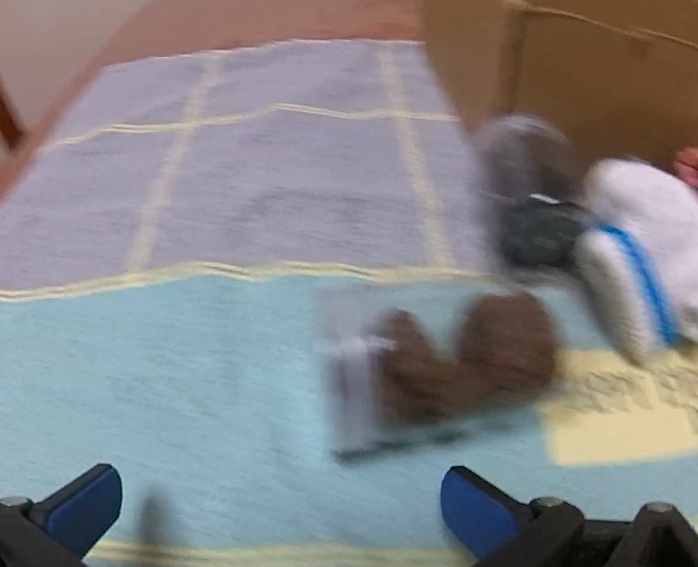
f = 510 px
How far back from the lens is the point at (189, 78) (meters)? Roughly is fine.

0.39 m.

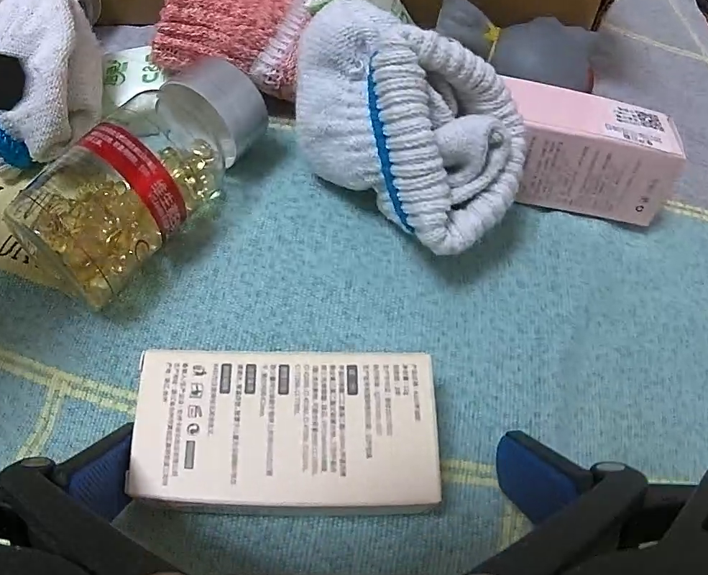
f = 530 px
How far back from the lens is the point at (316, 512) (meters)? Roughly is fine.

0.13 m.

